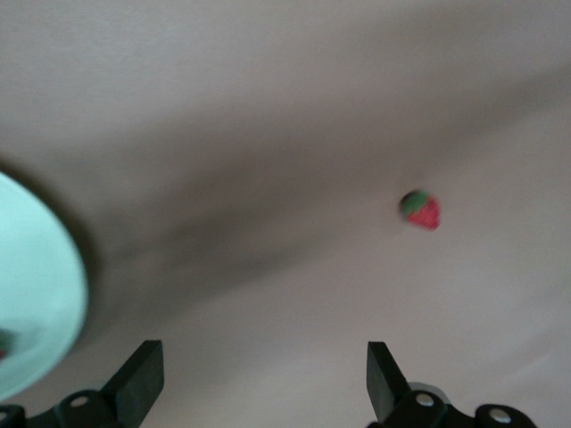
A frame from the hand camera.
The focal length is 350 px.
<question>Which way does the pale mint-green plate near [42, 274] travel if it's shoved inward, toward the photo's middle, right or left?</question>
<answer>Right</answer>
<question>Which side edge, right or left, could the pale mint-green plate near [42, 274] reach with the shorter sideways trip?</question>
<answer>Left</answer>
